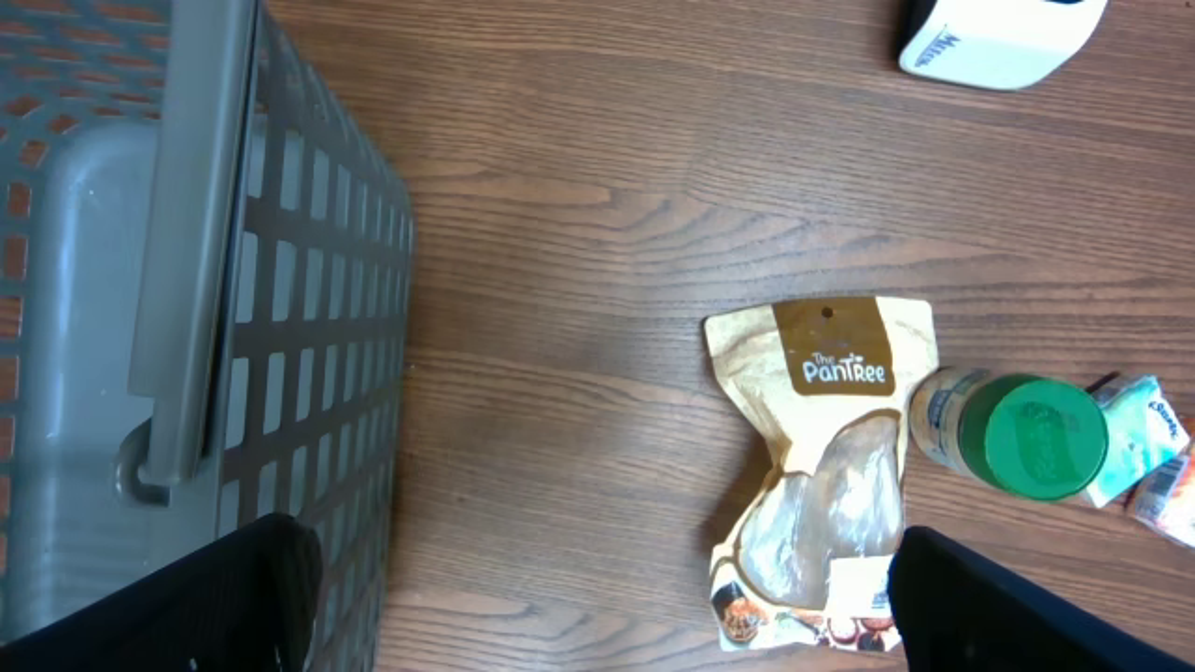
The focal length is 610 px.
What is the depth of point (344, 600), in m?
0.286
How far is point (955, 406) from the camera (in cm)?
34.4
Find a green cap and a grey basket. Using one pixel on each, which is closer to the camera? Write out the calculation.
Green cap: at (1031, 428), depth: about 32.0 cm
Grey basket: at (210, 230), depth: about 13.2 cm
Comparison: 13.2 < 32.0
Closer: grey basket
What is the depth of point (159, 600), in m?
0.066
